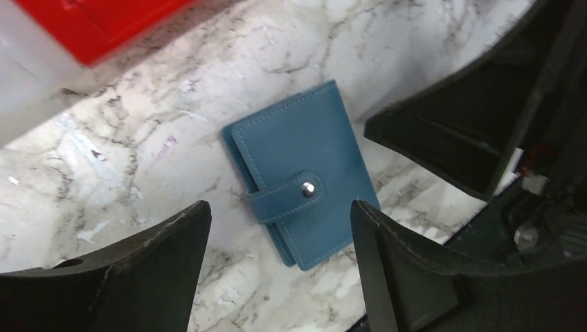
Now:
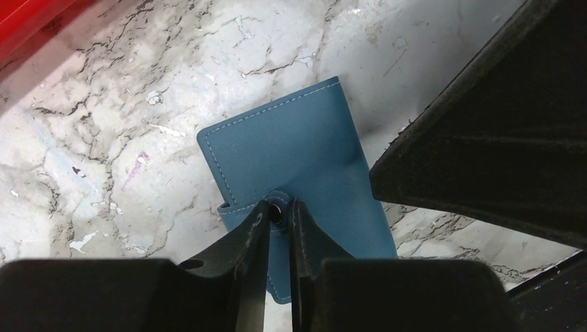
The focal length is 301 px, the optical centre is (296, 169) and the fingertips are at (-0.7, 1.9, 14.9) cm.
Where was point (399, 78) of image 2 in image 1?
[376, 85]
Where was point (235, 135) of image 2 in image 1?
[264, 130]
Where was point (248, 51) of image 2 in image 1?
[272, 54]
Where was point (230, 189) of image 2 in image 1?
[261, 176]
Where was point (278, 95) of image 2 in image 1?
[293, 91]
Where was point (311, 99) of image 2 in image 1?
[320, 99]
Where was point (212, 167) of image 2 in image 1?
[244, 156]
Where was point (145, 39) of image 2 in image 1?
[183, 33]
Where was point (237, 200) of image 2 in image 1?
[266, 185]
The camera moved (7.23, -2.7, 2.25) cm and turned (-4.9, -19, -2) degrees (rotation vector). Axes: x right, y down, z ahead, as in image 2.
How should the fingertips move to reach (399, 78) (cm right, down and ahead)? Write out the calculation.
Same point in image 1: (376, 85)
Lens distortion: small
Corrected for the turn = (376, 85) rotated by (4.9, 19, 2) degrees = (507, 45)
Shift in x = 507 - 399 = 108 px
Pixels from centre = 507 - 296 = 211 px
Depth = (focal length × move right - pixels from centre × move ahead) / shift = (301 × 7.23 - 211 × 2.25) / 108 = (2176.23 - 474.75) / 108 = 1701.48 / 108 = 15.8 cm
Right of the camera = (x - centre x) × depth / focal length = (399 - 296) × 15.8 / 301 = 5.4 cm
Down from the camera = (y - centre y) × depth / focal length = (78 - 169) × 15.8 / 301 = -4.8 cm
From the fingertips = (right, down, depth) - fingertips = (5.4, -4.8, 15.8) - (-0.7, 1.9, 14.9) = (6.1, -6.7, 0.9) cm
Between the fingers? no
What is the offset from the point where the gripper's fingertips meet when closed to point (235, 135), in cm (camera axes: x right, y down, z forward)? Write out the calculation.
Same point in image 1: (264, 130)
Lens distortion: small
Corrected for the turn = (264, 130) rotated by (4.9, 19, 2) degrees = (367, 103)
Shift in x = 367 - 235 = 132 px
Pixels from centre = 367 - 296 = 71 px
Depth = (focal length × move right - pixels from centre × move ahead) / shift = (301 × 7.23 - 71 × 2.25) / 132 = (2176.23 - 159.75) / 132 = 2016.48 / 132 = 15.3 cm
Right of the camera = (x - centre x) × depth / focal length = (235 - 296) × 15.3 / 301 = -3.1 cm
Down from the camera = (y - centre y) × depth / focal length = (135 - 169) × 15.3 / 301 = -1.7 cm
From the fingertips = (right, down, depth) - fingertips = (-3.1, -1.7, 15.3) - (-0.7, 1.9, 14.9) = (-2.4, -3.6, 0.4) cm
Between the fingers? no
